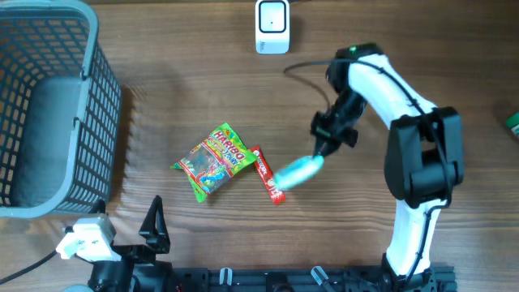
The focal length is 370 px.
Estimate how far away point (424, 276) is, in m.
0.673
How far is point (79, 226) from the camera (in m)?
0.568
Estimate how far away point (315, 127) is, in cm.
76.0
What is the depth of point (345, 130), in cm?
75.6
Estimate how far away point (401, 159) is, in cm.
50.6
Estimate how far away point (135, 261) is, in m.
0.561
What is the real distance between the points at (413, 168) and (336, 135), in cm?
25.6
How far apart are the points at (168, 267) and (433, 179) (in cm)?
49.1
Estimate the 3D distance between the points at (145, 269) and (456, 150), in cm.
56.7
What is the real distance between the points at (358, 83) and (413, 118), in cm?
15.1
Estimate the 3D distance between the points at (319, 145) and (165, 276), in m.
0.399
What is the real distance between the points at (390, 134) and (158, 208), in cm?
37.2
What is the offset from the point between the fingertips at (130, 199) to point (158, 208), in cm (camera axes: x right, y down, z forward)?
5.1, 1.2, -1.6
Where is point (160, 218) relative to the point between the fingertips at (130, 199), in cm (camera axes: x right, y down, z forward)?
5.5, 2.7, -1.9
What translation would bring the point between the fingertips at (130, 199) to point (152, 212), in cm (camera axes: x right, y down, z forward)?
5.1, 1.3, -4.6
